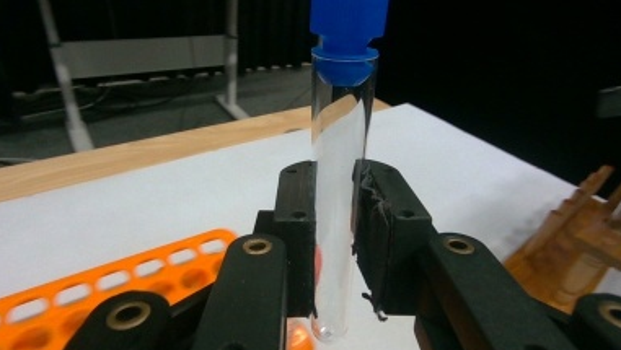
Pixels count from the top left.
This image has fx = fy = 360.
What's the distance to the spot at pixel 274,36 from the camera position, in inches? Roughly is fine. 94
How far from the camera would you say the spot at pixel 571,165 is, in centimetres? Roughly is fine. 90
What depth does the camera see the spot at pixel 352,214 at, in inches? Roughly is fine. 3
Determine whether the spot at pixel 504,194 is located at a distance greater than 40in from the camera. No
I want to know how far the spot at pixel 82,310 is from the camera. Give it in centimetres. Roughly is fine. 20
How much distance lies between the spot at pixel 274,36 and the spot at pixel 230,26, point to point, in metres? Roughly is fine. 0.75
